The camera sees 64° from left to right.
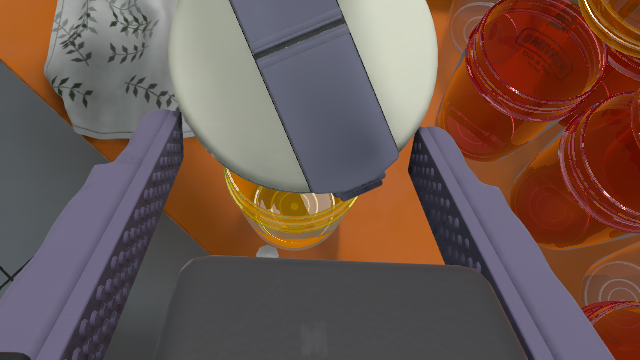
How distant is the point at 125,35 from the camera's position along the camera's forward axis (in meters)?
0.406

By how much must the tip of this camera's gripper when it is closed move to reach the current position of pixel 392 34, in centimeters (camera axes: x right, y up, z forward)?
(2.8, 3.1, -1.5)

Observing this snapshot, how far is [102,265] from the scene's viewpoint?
9.5 centimetres

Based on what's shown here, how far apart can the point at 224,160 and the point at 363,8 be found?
0.200ft

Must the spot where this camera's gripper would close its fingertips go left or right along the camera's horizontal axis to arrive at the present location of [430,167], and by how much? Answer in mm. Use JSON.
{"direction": "right", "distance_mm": 39}

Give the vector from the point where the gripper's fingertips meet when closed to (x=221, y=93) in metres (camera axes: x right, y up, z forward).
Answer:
(-0.022, 0.013, -0.018)

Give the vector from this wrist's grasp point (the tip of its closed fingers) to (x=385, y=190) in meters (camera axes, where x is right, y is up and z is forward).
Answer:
(0.055, -0.020, 0.210)

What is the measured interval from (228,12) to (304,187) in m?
0.055

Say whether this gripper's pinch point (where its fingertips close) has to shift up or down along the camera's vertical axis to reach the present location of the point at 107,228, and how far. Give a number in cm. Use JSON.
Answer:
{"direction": "down", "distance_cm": 2.2}

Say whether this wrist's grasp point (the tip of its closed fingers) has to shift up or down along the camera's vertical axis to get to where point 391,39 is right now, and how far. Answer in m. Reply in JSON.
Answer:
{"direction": "up", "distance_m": 0.029}

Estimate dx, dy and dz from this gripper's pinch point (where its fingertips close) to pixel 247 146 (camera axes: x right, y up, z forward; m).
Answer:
(-0.015, -0.003, -0.017)

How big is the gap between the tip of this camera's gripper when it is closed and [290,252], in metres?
0.203

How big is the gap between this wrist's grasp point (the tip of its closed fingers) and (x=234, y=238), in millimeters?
207

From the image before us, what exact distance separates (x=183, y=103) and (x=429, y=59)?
0.074 m

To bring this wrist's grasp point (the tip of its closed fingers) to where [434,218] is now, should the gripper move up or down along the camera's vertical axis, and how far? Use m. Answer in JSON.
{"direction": "down", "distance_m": 0.023}

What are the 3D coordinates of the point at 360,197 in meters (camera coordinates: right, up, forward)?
(0.030, -0.013, 0.376)

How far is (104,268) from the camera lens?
9.5 cm

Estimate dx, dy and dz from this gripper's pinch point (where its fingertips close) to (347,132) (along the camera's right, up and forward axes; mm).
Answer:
(15, 2, -16)

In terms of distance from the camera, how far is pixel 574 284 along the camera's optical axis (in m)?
0.364

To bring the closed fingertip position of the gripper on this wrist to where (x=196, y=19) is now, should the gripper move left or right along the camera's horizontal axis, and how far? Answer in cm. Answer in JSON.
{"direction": "left", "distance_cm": 2.9}
